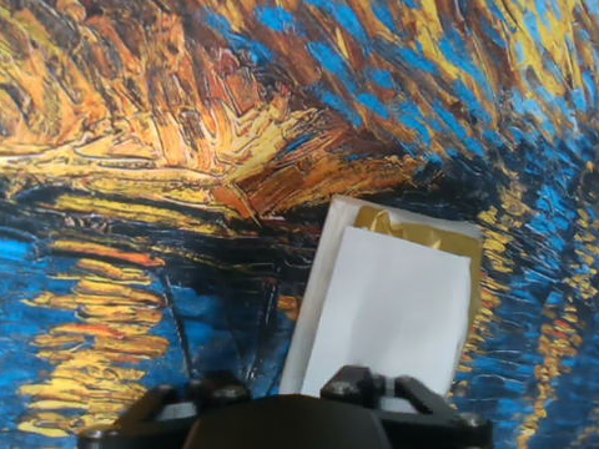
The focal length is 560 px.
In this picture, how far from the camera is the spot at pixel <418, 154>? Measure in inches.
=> 12.7 inches
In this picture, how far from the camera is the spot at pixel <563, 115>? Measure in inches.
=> 15.9 inches
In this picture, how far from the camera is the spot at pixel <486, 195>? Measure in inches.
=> 14.6 inches
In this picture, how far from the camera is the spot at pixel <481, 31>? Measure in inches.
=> 13.2 inches
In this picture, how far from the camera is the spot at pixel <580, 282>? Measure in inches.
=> 18.8 inches
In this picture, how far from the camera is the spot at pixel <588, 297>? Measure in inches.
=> 19.4 inches
